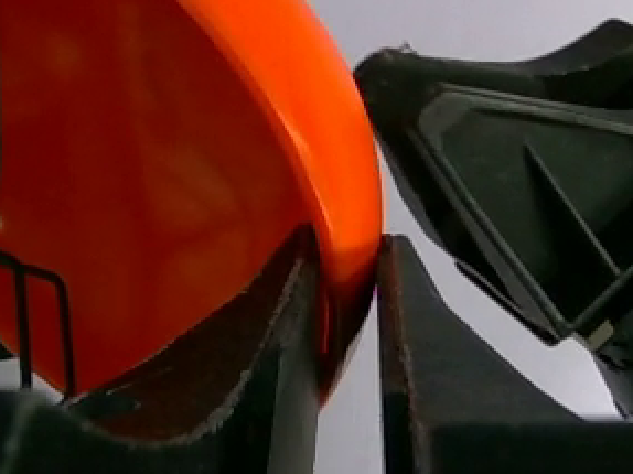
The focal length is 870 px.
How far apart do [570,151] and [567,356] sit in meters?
0.538

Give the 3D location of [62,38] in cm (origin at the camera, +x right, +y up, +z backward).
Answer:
(-5.2, 4.1, -18.0)

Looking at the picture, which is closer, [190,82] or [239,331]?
[239,331]

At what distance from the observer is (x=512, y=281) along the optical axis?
23.0cm

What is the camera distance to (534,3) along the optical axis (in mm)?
694

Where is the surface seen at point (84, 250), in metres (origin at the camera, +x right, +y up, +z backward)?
(-0.051, -0.002, -0.199)

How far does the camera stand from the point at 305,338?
0.123 metres

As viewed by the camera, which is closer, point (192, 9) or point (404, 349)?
point (404, 349)

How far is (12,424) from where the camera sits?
0.039 meters

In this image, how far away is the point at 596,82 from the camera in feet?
0.886

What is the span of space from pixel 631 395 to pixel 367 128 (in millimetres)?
215

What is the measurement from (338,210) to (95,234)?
8.5 centimetres

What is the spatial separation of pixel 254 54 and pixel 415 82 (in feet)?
0.339

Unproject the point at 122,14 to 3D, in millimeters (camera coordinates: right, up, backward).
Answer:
(-39, 45, -174)

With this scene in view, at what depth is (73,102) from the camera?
18.9 centimetres

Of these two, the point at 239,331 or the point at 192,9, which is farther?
the point at 192,9

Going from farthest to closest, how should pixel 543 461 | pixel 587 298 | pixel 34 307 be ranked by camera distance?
pixel 587 298
pixel 34 307
pixel 543 461

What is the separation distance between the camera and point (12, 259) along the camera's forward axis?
19.4 centimetres

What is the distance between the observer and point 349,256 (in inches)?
5.27

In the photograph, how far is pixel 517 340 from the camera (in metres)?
0.727

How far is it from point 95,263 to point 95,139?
2.8cm

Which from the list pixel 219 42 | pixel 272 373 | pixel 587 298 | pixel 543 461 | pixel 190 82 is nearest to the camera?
pixel 543 461
